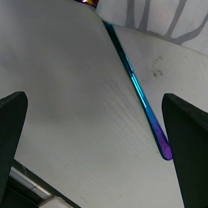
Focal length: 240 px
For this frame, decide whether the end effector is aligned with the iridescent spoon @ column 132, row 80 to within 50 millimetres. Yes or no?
Yes.

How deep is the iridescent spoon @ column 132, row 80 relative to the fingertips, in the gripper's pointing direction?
About 0.8 inches.

